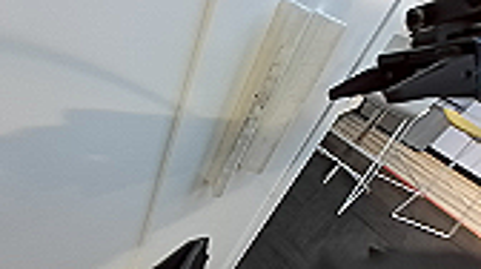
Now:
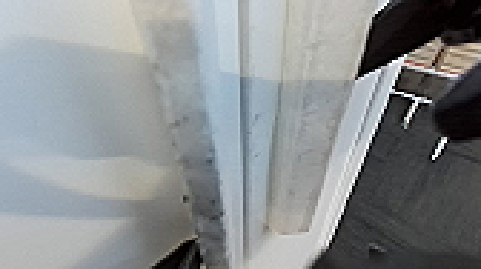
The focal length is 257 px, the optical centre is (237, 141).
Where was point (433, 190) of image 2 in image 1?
[345, 248]
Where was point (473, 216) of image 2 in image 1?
out of view
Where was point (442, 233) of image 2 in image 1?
out of view
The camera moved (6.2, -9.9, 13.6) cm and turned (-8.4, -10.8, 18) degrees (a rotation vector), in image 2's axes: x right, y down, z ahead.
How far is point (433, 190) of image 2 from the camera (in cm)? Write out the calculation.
Match in image 1: (345, 248)
Lens distortion: small
Without the rotation = (345, 248) rotated by (8.4, 10.8, -18) degrees = (426, 168)
Parallax in y = 168 − 190 = -22 px
Pixels from centre = 168 − 141 = 27 px
Depth = (focal length × move down − pixels from centre × move ahead) ÷ parallax = (257 × (-9.9) − 27 × 13.6) ÷ (-22) = (-2544.3 − 367.2) ÷ (-22) = -2911.5 ÷ (-22) = 132.3 cm
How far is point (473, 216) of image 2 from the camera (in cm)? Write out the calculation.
Match in image 1: out of view, so can't triangulate
Estimated depth ≈ 121.8 cm
